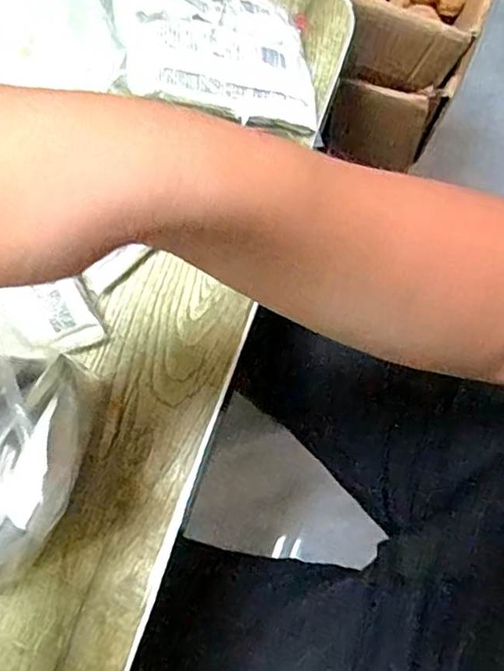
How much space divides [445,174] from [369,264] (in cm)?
127.1

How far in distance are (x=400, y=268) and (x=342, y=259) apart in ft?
0.10

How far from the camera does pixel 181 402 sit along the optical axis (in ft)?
1.22

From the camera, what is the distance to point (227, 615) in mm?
492

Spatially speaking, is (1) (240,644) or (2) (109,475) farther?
(1) (240,644)

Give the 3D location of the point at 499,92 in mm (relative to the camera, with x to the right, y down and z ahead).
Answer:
(557, -547, 1367)

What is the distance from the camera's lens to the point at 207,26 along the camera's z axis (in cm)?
40.7

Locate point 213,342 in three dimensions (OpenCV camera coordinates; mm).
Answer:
(-24, 5, 383)

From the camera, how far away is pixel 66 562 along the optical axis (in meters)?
0.34

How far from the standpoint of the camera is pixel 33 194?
0.544 ft

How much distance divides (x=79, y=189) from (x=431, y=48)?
1.573 feet

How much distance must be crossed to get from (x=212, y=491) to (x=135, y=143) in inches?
35.02

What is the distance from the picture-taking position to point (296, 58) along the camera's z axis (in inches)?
17.56

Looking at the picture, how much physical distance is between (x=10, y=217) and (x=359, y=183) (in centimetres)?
13.5

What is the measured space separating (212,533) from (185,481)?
678mm

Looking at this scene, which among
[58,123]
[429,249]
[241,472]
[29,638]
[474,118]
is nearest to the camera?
[58,123]

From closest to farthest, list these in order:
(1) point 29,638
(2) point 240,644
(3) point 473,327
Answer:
(3) point 473,327 < (1) point 29,638 < (2) point 240,644

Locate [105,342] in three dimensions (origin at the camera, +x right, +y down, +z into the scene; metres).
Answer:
(-0.093, 0.005, 0.389)

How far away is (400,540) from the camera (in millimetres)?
451

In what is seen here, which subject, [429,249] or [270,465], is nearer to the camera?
[429,249]

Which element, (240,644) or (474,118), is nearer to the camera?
(240,644)

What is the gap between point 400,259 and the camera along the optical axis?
0.820ft

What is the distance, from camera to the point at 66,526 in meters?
0.35
